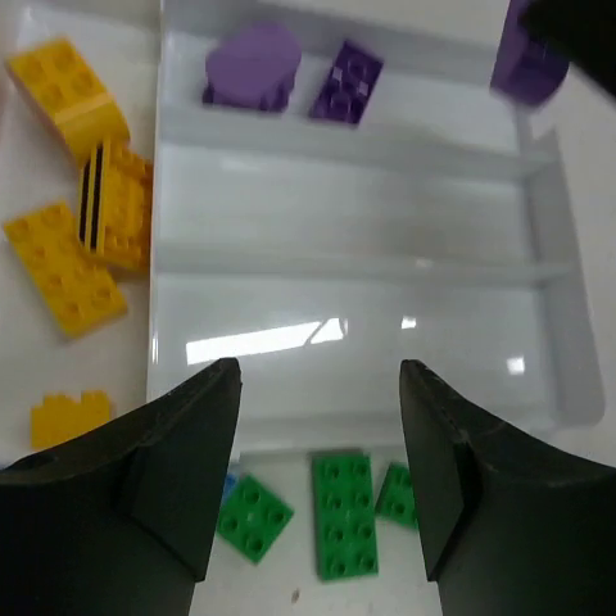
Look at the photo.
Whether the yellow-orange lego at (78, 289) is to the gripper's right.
no
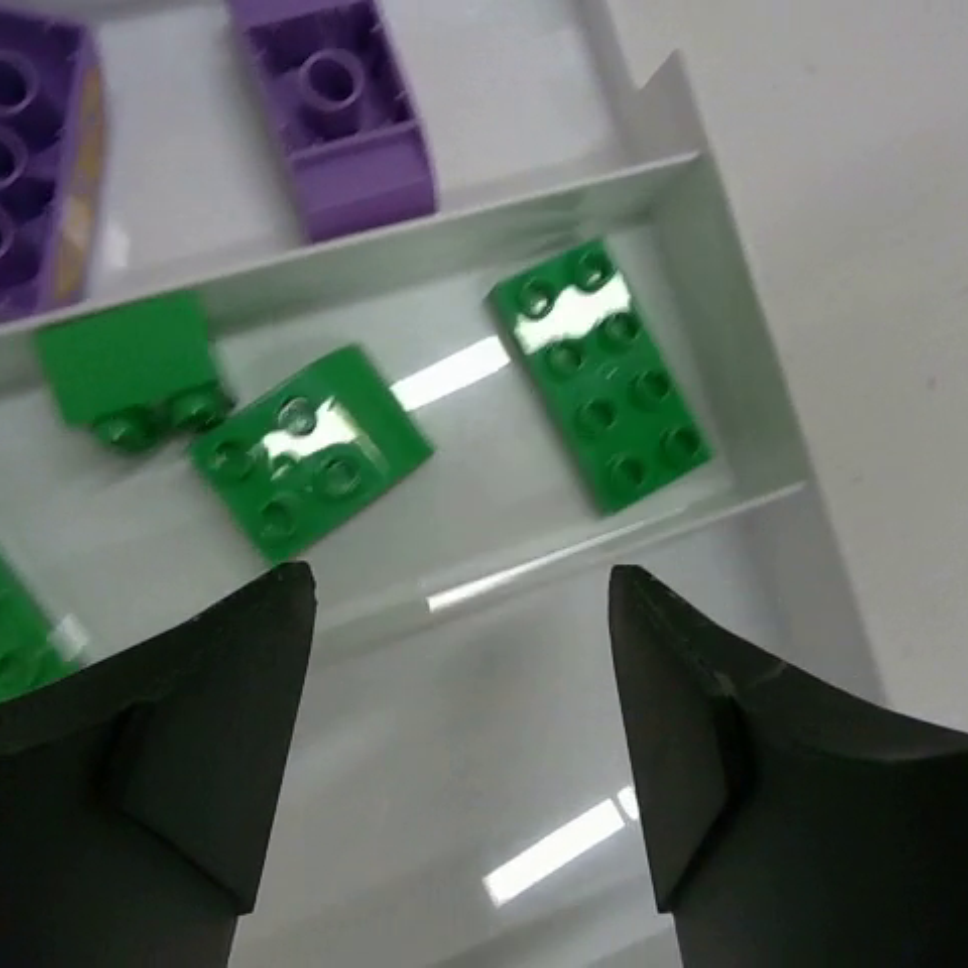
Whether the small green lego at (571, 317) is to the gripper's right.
yes
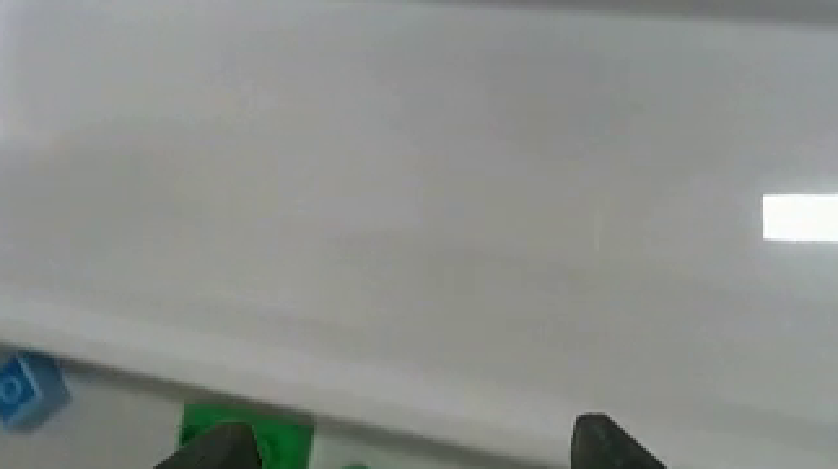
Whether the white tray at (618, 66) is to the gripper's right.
yes
